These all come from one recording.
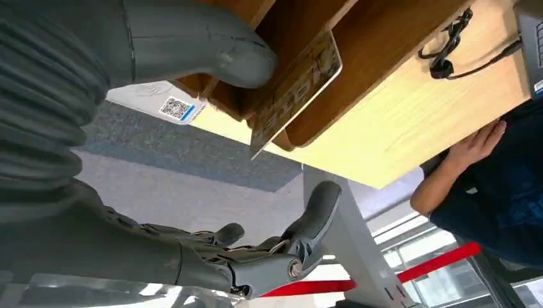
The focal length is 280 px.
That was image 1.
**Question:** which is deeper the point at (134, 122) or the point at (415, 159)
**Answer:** It would be the point at (134, 122).

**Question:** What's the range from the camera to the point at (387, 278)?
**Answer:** 1.082 m, roughly.

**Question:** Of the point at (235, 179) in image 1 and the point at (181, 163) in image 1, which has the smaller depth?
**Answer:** That's the point at (181, 163) in image 1.

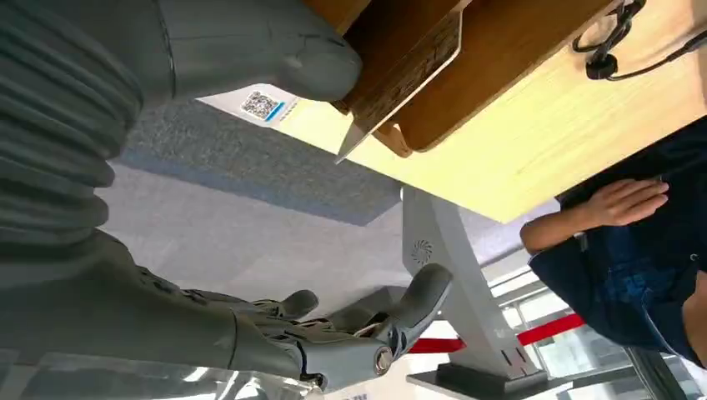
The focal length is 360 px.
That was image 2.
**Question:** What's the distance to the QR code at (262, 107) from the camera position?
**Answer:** The camera is 0.259 m from the QR code at (262, 107).

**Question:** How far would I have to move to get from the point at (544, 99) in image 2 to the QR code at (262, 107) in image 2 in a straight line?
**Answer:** They're about 0.281 m apart.

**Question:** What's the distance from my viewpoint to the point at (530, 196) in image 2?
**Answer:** Somewhere near 0.555 m.

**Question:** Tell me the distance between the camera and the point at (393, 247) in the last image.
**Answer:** It's about 2.597 m away.

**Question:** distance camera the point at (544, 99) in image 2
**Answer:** Around 0.363 m.

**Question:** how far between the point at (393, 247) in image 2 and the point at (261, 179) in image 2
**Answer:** About 1.285 m.

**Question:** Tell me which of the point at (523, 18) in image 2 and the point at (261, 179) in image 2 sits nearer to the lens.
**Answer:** the point at (523, 18) in image 2

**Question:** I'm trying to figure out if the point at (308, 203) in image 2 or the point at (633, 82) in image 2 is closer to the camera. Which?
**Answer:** That's the point at (633, 82) in image 2.

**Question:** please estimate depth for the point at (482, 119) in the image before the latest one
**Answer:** Estimated at 0.478 m.

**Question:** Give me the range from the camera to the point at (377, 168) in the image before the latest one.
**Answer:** Roughly 0.526 m.

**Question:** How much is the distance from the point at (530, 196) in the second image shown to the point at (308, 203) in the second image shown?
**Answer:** That's roughly 1.398 m.

